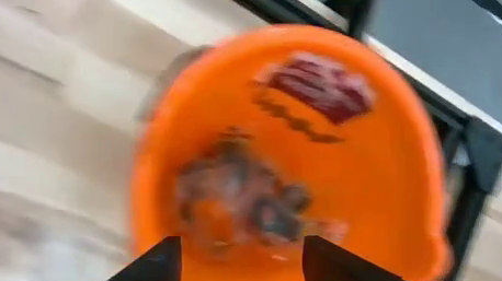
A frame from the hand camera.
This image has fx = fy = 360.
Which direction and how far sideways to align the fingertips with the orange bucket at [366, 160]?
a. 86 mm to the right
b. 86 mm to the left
a
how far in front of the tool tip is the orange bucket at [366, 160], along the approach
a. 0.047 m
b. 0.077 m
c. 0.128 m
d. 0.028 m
c
